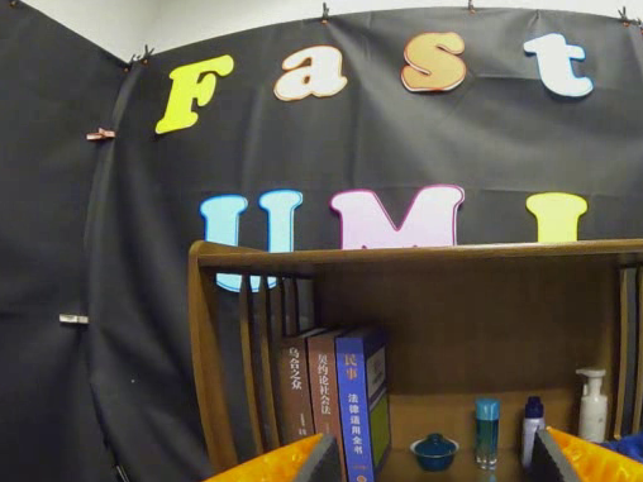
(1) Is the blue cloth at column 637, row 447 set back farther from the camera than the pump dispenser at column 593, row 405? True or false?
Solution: False
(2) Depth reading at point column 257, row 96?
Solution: 122.0 centimetres
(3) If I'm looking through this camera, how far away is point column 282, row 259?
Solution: 39.4 centimetres
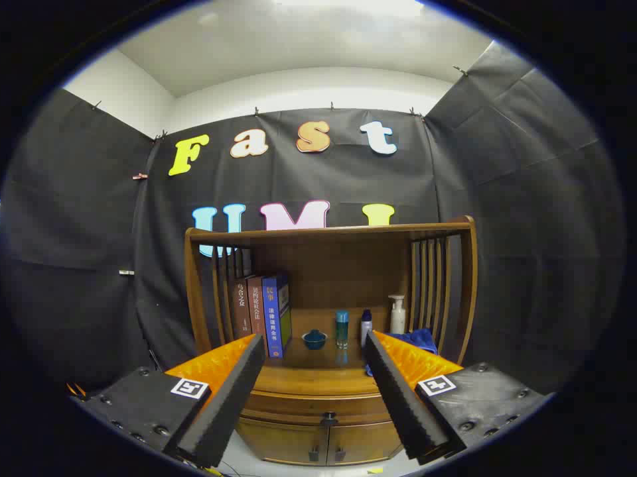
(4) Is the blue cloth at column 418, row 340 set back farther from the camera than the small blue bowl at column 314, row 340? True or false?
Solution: False
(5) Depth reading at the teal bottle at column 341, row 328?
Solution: 57.7 centimetres
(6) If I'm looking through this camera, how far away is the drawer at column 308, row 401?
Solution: 31.1 centimetres
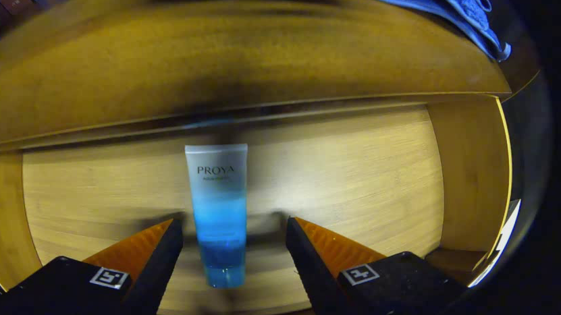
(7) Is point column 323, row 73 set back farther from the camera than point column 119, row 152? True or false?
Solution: False
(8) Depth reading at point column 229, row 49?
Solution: 6.2 centimetres
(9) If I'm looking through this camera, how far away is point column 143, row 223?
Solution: 15.5 centimetres
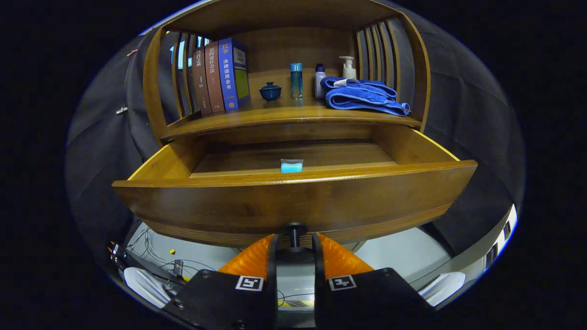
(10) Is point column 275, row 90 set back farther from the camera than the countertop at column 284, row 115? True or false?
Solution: True
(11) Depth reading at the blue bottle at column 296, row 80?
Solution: 41.5 centimetres
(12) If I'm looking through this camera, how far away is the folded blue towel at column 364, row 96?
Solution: 25.9 centimetres
